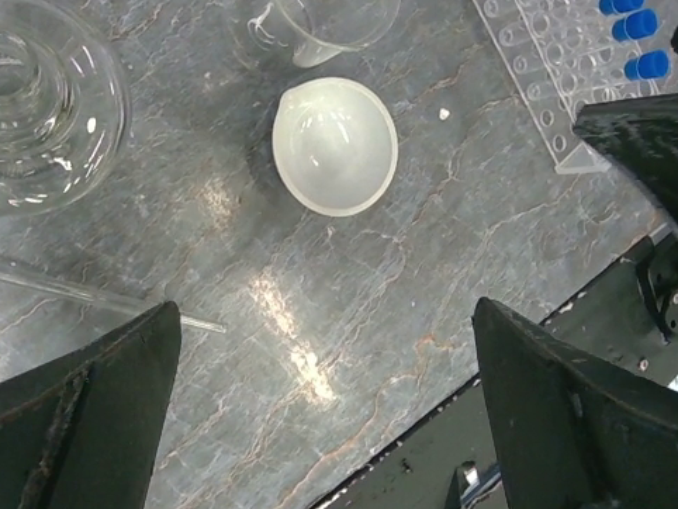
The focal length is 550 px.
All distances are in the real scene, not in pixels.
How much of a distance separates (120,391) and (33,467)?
3.1 centimetres

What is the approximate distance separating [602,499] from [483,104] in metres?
0.282

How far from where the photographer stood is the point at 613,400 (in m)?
0.082

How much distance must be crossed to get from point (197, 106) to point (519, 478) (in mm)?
206

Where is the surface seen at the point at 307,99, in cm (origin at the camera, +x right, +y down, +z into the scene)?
(-1.5, -7.2, 25.5)

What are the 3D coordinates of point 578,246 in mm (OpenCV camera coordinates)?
(162, -5, 373)

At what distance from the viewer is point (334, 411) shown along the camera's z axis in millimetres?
293

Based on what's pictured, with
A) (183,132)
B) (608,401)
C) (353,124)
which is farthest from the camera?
(353,124)

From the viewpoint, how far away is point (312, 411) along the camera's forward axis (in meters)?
0.288

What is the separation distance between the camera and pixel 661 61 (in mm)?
266

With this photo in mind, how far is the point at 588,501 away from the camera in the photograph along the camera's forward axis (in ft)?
0.279

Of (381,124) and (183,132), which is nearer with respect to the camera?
(183,132)

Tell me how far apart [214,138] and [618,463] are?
220mm

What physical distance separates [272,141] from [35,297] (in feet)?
0.413

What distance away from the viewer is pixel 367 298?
11.78 inches

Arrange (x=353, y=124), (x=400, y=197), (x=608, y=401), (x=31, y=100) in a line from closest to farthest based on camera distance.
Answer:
(x=608, y=401) < (x=31, y=100) < (x=353, y=124) < (x=400, y=197)

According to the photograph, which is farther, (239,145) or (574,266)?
(574,266)

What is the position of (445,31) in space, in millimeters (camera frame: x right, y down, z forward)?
(61, -127, 312)

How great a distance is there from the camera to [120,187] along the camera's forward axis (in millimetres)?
238

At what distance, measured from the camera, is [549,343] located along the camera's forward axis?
0.364 feet

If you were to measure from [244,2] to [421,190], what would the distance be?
135mm

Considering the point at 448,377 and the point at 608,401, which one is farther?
the point at 448,377

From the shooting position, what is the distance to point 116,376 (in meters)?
0.105
